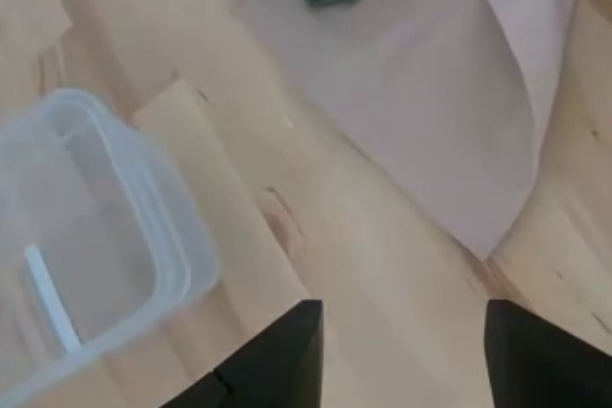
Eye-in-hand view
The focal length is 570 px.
Q1. Align with the tupperware at column 67, row 247: left or right?
A1. left

Q2. depth of the tupperware at column 67, row 247
Measure in mm. Number only.
A2. 364

